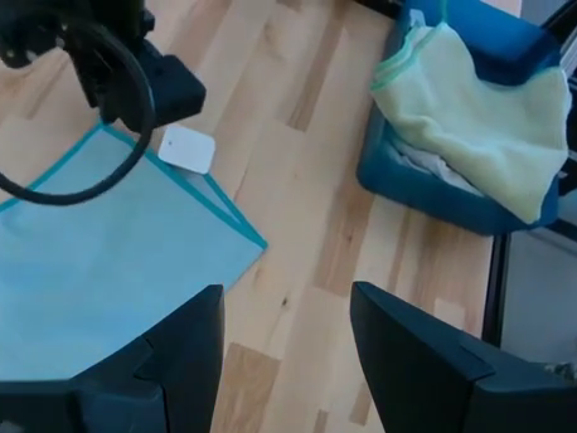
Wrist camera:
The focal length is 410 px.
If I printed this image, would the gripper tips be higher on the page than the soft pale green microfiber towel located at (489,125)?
No.

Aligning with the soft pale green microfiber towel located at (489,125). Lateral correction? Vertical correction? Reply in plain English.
The gripper is lined up with the soft pale green microfiber towel located at (489,125) once it moves 9.9 inches right and 0.5 inches up.

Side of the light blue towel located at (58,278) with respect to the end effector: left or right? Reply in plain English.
The lateral correction needed for the light blue towel located at (58,278) is to the left.

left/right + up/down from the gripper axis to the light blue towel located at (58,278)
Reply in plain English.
The alignment correction needed for the light blue towel located at (58,278) in the gripper's own frame is 6.5 inches left and 3.7 inches down.

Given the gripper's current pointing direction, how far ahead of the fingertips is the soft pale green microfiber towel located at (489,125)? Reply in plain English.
Counting only the direction the gripper points, the soft pale green microfiber towel located at (489,125) is ahead of the jaw tips by 14.2 inches.

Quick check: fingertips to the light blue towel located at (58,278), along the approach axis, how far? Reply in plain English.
The forward offset of the light blue towel located at (58,278) from the gripper's fingertips along the gripper's pointing direction is 7.9 inches.

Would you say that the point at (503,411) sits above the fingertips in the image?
No.

